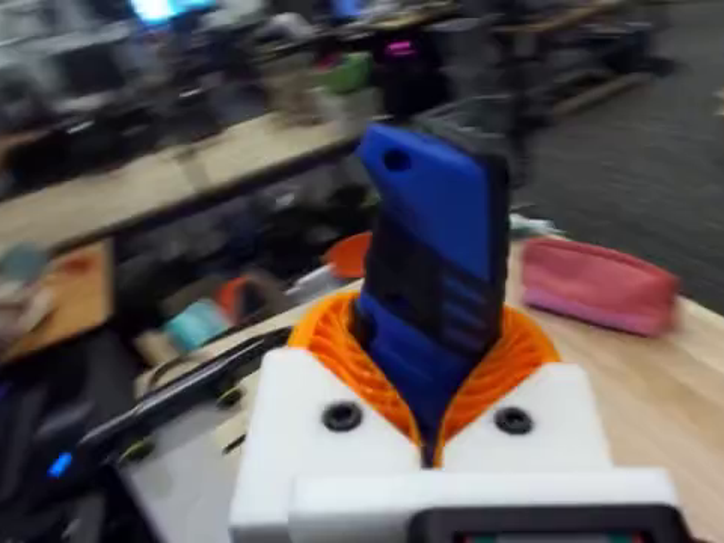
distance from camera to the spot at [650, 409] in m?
0.61 m
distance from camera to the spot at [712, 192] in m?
2.77 m
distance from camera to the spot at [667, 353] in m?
0.67 m
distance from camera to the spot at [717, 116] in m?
3.55 m
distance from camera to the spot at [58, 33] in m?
3.95 m
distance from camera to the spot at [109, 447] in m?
0.77 m
